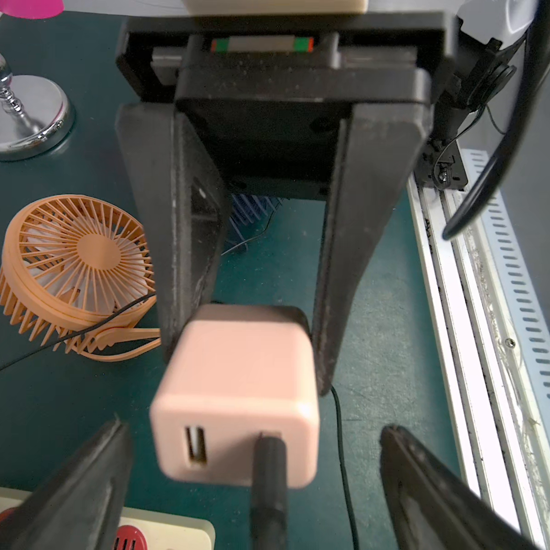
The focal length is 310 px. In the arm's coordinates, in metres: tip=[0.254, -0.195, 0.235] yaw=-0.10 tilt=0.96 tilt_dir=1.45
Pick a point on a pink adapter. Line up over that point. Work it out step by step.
Pink adapter: at (239, 381)
Spot straight below the gripper: (256, 441)
Offset right in the image ≈ -0.005 m
Offset up in the image ≈ 0.013 m
Image right, in the arm's axes = (cos(yaw), sin(yaw)) = (cos(-0.10), sin(-0.10)) = (0.995, -0.100)
Image up, in the arm's axes = (-sin(yaw), cos(yaw)) = (0.100, 0.995)
Move = offset right · image right + offset up · image up = -0.005 · (0.995, -0.100) + 0.013 · (0.100, 0.995) = (-0.004, 0.013) m
Goal = tip + move = (0.254, -0.195) + (-0.004, 0.013) = (0.250, -0.182) m
Distance to move = √((-0.004)² + 0.013²) = 0.014 m
Lined up before moving (within 0.02 m)? 0.014 < 0.02, so yes
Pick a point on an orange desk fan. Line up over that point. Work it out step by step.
Orange desk fan: at (78, 271)
Spot straight below the gripper: (256, 441)
Offset right in the image ≈ -0.143 m
Offset up in the image ≈ 0.116 m
Image right, in the arm's axes = (cos(yaw), sin(yaw)) = (cos(-0.10), sin(-0.10)) = (0.995, -0.100)
Image up, in the arm's axes = (-sin(yaw), cos(yaw)) = (0.100, 0.995)
Move = offset right · image right + offset up · image up = -0.143 · (0.995, -0.100) + 0.116 · (0.100, 0.995) = (-0.131, 0.130) m
Goal = tip + move = (0.254, -0.195) + (-0.131, 0.130) = (0.123, -0.065) m
Distance to move = √((-0.131)² + 0.130²) = 0.185 m
Lined up before moving (within 0.02 m)? 0.185 ≥ 0.02, so no
